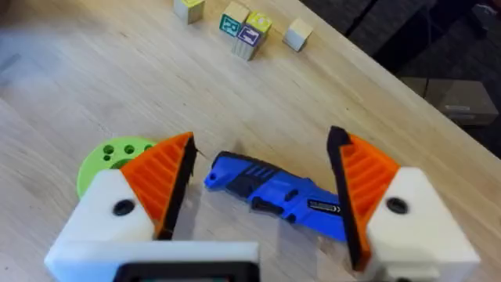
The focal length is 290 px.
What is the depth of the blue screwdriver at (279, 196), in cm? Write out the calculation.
Physical size ≈ 4.6 cm
Edge pixels: (273, 214), (289, 172)
Size in the image = √((289 − 273)² + (214 − 172)²) = 45 px
Depth = focal length × physical size ÷ size in the image = 290 × 4.6 ÷ 45 = 29.6 cm
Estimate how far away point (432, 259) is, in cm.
9.5
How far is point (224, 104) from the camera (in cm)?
36.1
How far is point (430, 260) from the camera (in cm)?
9.4
